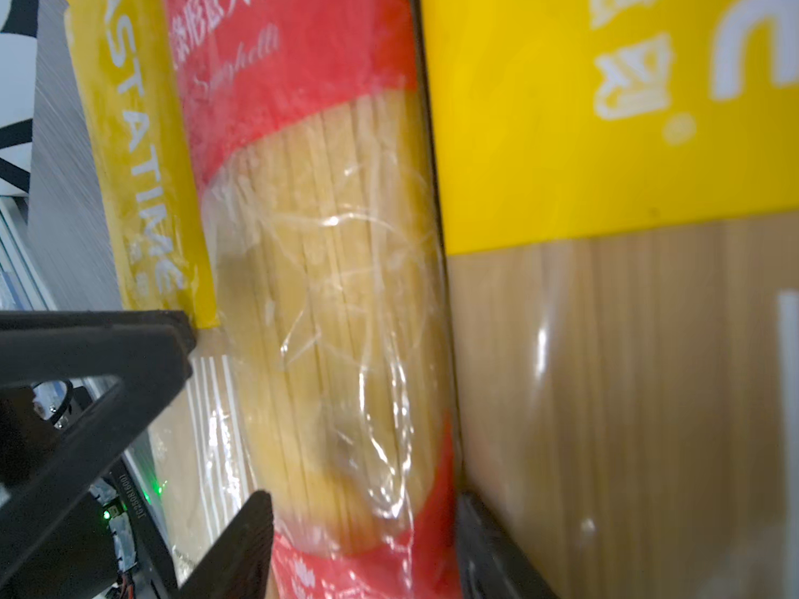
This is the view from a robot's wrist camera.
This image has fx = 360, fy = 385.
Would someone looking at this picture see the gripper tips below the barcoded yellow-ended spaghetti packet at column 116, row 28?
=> Yes.
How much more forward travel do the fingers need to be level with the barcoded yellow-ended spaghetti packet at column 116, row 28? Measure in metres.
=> 0.108
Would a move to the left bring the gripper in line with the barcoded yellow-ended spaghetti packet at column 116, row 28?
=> Yes.
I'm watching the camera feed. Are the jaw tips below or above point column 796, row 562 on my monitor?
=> Above.
